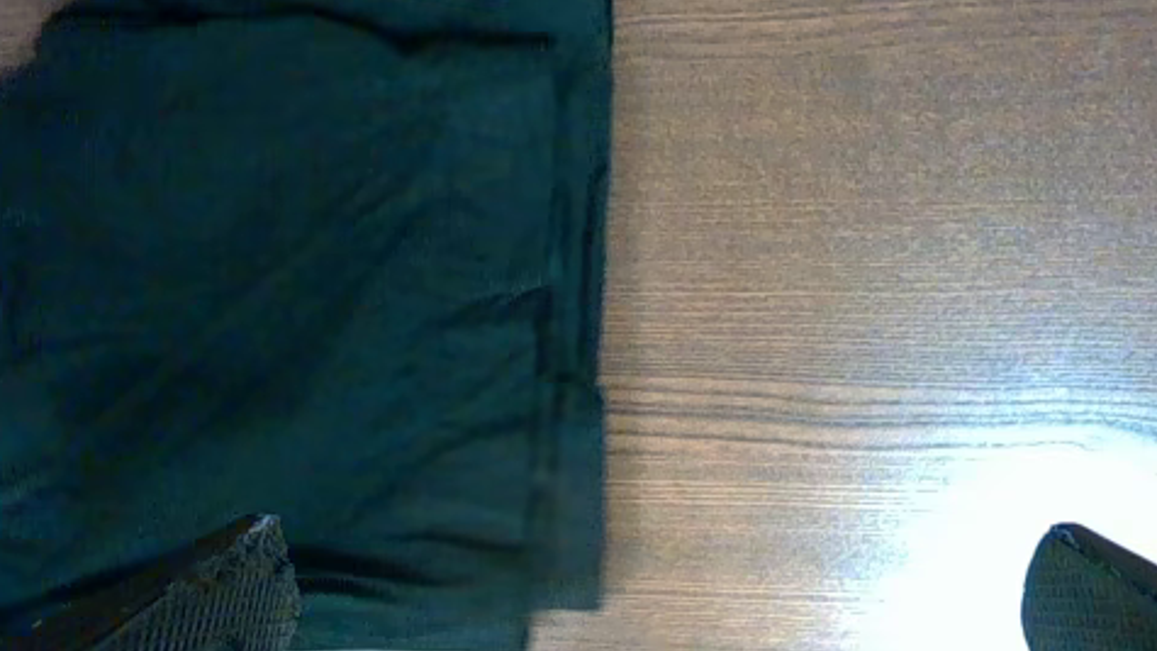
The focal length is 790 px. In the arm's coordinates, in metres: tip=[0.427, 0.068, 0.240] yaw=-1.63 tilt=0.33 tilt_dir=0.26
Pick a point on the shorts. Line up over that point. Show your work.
Shorts: pixel (254, 276)
Going straight down, the gripper lands at: (722, 288)
Gap right in the image ≈ -0.217 m
Gap up in the image ≈ 0.000 m
Image right, in the arm's axes = (cos(yaw), sin(yaw)) = (cos(-1.63), sin(-1.63)) = (-0.059, -0.998)
Image up, in the arm's axes = (-sin(yaw), cos(yaw)) = (0.998, -0.059)
Move = gap right * image right + gap up * image up = -0.217 * (-0.059, -0.998) + 0.000 * (0.998, -0.059) = (0.013, 0.217) m
Goal = tip + move = (0.427, 0.068) + (0.013, 0.217) = (0.440, 0.285) m
Length of the move = sqrt(0.013^2 + 0.217^2) = 0.217 m
Lined up already (within 0.02 m)? 0.217 >= 0.02, so no
